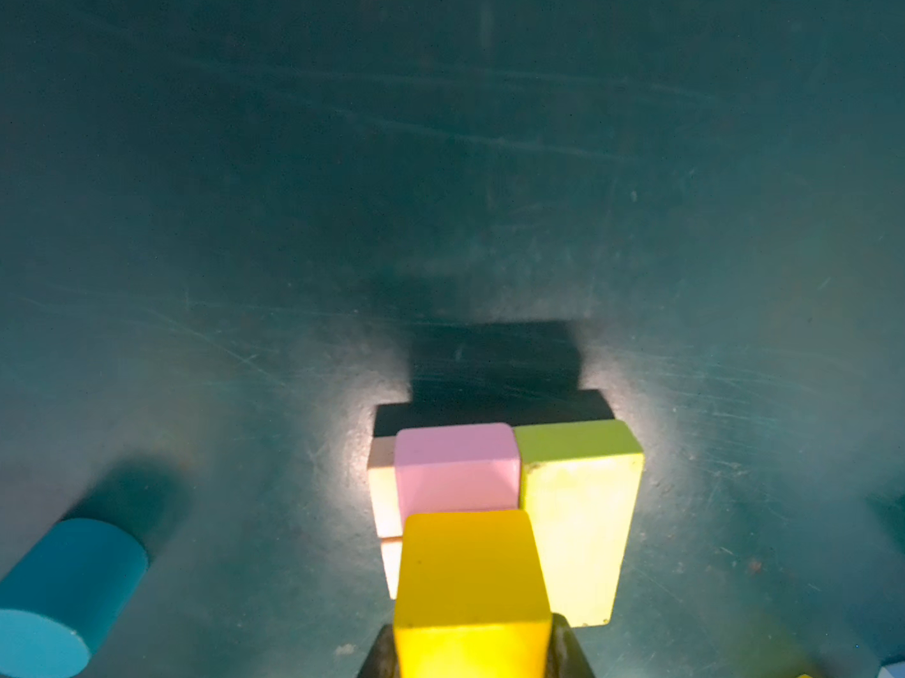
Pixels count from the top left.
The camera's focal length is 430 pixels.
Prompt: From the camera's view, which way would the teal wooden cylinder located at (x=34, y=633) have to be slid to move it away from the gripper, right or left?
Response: left

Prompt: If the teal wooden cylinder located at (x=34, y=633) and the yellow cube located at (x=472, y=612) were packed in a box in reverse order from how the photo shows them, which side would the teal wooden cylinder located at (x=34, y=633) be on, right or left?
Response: right

